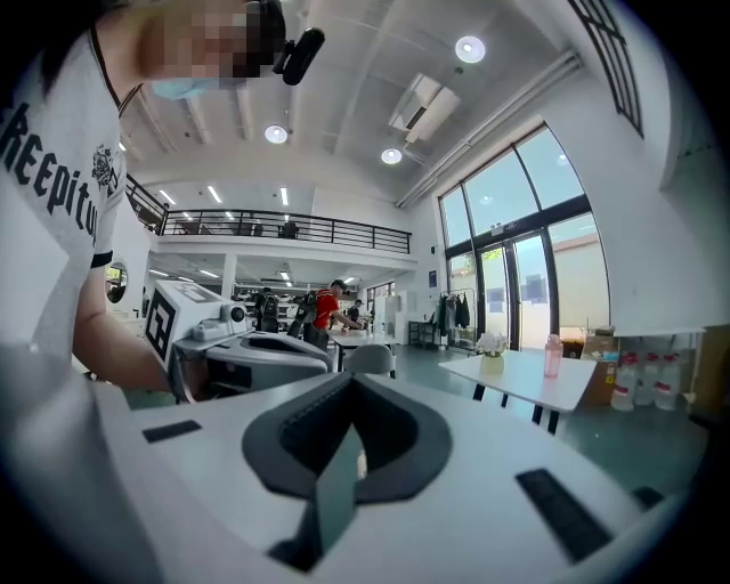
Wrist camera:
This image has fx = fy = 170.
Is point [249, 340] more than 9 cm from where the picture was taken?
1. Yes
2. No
1. Yes
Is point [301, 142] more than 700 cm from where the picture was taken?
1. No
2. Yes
1. No
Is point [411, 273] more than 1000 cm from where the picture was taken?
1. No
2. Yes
1. No
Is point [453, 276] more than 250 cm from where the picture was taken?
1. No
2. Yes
2. Yes
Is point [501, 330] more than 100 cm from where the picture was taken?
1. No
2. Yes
2. Yes
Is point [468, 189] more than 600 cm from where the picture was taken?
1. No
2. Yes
1. No
